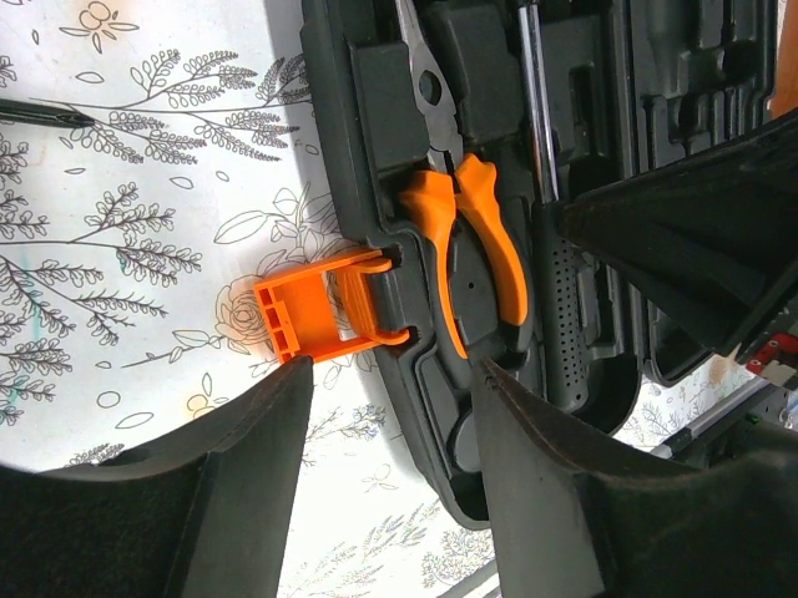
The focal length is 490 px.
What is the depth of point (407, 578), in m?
0.243
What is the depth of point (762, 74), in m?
0.296
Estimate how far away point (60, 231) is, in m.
0.141
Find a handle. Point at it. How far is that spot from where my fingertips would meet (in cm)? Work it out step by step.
Where the fingertips would meet: pixel (389, 366), depth ≈ 14.9 cm
Handle: pixel (478, 204), depth ≈ 19.1 cm
Forward = object depth − fingertip depth = 19.1 − 14.9 = 4.2 cm
Right of the fingertips ≈ 3.4 cm
Down from the fingertips ≈ -5.8 cm
Straight-line distance = √(forward² + right² + down²) = √(4.2² + 3.4² + (-5.8)²) = 7.9 cm
